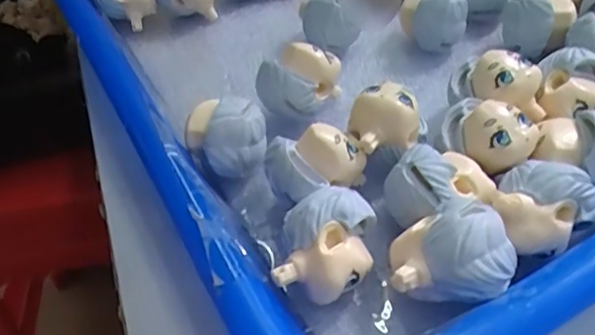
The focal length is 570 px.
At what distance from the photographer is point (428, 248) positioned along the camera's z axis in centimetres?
13.1

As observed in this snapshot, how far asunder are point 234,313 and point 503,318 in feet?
0.186

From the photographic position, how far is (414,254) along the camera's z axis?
0.438 ft

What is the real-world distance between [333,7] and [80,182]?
42.2cm

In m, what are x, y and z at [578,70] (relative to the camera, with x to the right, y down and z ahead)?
(0.087, -0.030, 0.175)

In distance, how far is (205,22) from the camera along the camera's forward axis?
0.245 metres

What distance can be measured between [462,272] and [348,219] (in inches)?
1.12

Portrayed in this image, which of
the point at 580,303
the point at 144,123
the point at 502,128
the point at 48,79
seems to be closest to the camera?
the point at 580,303

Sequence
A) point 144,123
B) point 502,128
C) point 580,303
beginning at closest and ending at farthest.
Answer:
point 580,303 < point 502,128 < point 144,123

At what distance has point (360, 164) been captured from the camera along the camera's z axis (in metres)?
0.159

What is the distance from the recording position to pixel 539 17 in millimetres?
197

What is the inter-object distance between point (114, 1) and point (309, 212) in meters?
0.148

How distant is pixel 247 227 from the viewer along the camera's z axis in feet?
0.540

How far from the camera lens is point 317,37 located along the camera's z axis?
8.28 inches

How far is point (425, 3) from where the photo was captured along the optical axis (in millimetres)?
203

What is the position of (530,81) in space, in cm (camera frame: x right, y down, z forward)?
(7.0, -2.6, 17.1)

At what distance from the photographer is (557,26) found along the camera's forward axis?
0.647 feet

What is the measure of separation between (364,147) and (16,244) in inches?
21.20

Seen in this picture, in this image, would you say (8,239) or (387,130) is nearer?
(387,130)

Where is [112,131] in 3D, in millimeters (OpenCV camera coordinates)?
(-67, -13, 206)

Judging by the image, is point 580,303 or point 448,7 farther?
point 448,7

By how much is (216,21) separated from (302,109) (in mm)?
87

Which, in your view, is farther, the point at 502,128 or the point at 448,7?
the point at 448,7
